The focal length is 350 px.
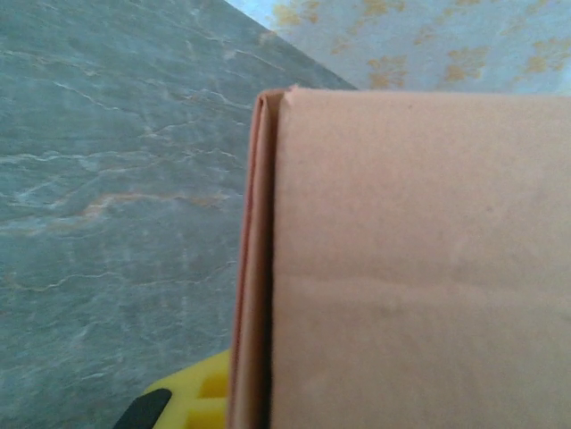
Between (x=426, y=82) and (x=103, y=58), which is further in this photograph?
(x=426, y=82)

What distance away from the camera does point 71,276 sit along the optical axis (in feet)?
0.53

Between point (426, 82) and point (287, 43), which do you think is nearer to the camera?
point (287, 43)

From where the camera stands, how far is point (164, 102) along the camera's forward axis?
0.807 ft

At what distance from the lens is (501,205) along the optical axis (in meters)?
0.04

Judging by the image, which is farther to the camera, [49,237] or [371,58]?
[371,58]

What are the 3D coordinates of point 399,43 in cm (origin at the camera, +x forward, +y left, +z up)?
(40.1, -13.6, 19.7)

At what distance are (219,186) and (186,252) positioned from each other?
0.06 metres

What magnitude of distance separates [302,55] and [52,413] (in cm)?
39.0

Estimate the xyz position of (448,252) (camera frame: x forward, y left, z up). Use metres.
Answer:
(0.035, -0.017, -0.004)

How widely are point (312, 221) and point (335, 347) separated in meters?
0.01

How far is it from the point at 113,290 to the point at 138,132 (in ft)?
0.34

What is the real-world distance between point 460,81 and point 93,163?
1.441 ft

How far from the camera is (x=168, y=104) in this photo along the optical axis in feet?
0.81

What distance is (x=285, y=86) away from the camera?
0.35 m

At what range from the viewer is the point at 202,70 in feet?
0.94

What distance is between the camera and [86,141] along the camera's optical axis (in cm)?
19.8

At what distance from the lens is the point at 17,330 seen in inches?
5.60

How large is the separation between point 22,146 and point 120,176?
48 mm

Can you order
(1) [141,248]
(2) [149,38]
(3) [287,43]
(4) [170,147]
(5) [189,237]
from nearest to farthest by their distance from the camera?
(1) [141,248] → (5) [189,237] → (4) [170,147] → (2) [149,38] → (3) [287,43]

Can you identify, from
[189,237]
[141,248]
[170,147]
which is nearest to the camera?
[141,248]

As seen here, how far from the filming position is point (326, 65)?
16.63 inches

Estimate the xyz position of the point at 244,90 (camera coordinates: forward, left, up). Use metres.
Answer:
(0.307, 0.032, 0.109)
